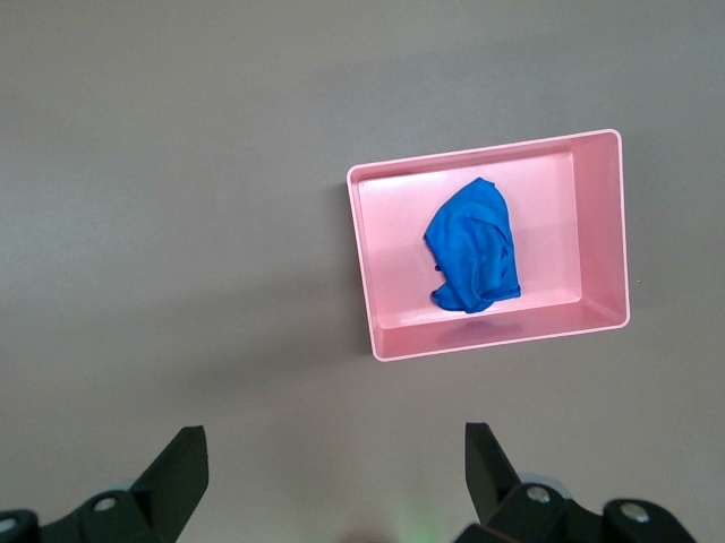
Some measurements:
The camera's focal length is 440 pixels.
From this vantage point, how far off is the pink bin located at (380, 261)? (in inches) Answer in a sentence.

The pink bin located at (380, 261) appears at a camera distance of 24.5 inches.

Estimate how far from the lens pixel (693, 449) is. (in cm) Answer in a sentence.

The z-distance from the camera to pixel (693, 449) is 66.9 centimetres.

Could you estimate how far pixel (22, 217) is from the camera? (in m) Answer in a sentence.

The camera is separated from pixel (22, 217) by 0.612 metres.

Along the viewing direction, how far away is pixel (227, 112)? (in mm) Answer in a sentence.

Relative to the camera, pixel (227, 112) sits at a depth of 589 millimetres.

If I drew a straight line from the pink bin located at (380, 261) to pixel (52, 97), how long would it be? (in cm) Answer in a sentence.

The pink bin located at (380, 261) and pixel (52, 97) sit about 49.6 centimetres from each other.

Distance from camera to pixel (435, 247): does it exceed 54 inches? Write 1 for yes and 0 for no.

0

